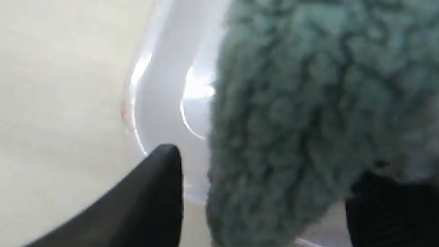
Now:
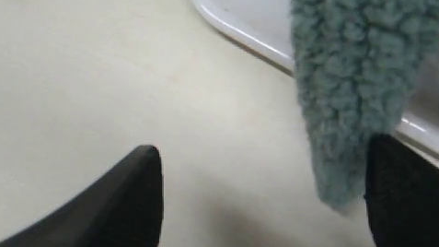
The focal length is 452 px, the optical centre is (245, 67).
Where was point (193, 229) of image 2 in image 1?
out of view
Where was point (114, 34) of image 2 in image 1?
[43, 209]
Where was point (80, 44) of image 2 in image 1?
[6, 228]
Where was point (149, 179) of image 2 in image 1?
on the gripper
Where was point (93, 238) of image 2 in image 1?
on the gripper
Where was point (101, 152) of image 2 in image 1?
out of view
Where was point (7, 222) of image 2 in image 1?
out of view
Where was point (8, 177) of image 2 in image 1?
out of view
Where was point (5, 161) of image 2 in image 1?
out of view
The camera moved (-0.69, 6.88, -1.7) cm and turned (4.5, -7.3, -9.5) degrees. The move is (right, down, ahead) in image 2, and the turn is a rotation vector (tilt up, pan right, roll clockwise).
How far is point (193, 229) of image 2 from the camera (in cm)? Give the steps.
Same point in image 1: out of view, so can't triangulate
Depth by eye ≈ 16.6 cm
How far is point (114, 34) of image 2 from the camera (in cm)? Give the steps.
Same point in image 1: (43, 209)
Lens distortion: small
With the camera's turn undone = (43, 209) rotated by (-4.5, 7.3, 9.5) degrees = (82, 210)
Disparity in y = 210 - 34 = 176 px
Pixels from centre = 210 - 67 = 143 px
Depth = (focal length · move down - pixels from centre · move ahead) / disparity = (452 · 6.88 - 143 · (-1.7)) / 176 = (3109.76 - (-243.1)) / 176 = 3352.86 / 176 = 19.1 cm
